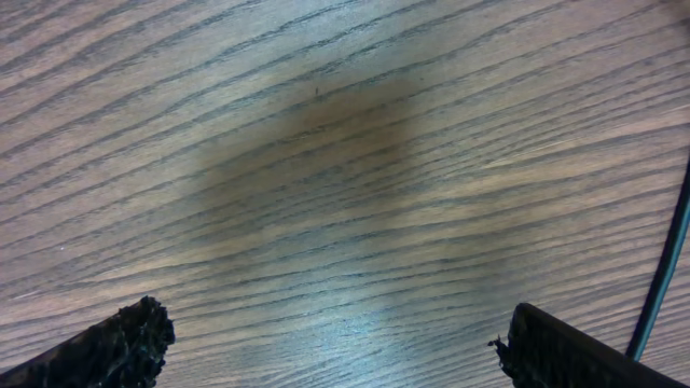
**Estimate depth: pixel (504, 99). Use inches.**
5.4in.

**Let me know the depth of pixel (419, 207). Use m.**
0.150m.

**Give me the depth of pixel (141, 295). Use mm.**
158mm.

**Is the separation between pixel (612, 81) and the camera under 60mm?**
No.

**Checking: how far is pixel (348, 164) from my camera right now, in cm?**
14.4cm.

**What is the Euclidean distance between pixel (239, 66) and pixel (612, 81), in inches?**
5.8in.

